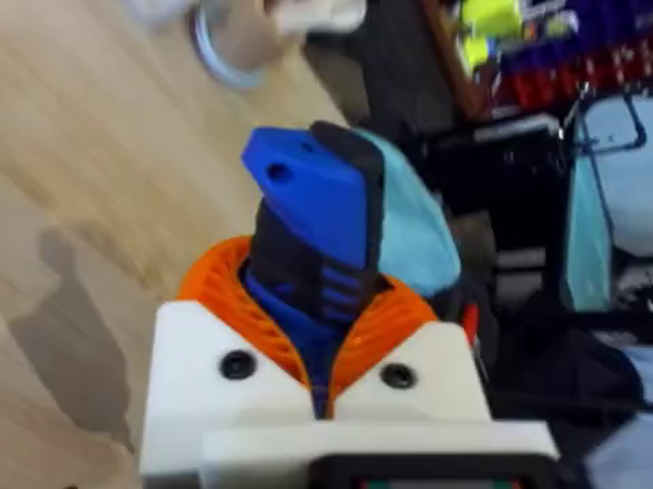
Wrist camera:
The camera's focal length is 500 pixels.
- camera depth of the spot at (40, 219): 280 mm
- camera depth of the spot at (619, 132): 2558 mm
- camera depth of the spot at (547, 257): 1685 mm
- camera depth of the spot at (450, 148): 2635 mm
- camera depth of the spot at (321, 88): 545 mm
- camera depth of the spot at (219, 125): 409 mm
